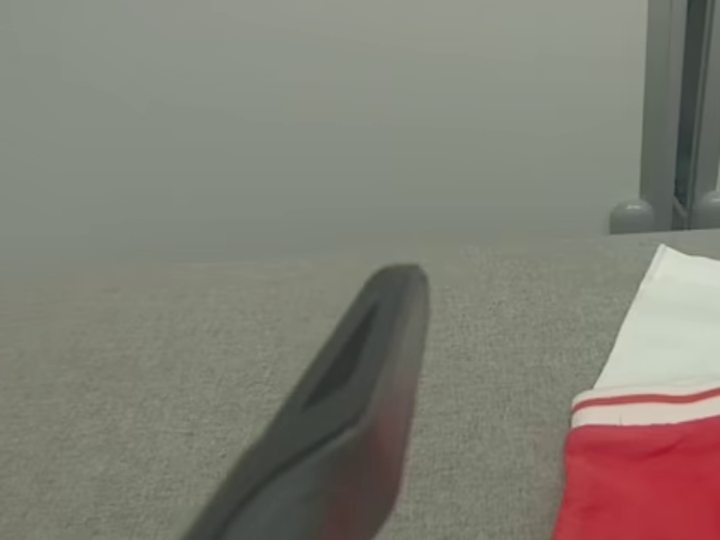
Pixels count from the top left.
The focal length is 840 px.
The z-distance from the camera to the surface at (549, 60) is 0.646m.
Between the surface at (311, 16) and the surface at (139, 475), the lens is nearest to the surface at (139, 475).
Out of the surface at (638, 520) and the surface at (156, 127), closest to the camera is the surface at (638, 520).
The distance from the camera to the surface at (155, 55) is 0.697m.
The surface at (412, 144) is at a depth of 0.704m.
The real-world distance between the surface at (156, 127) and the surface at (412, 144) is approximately 0.198m.
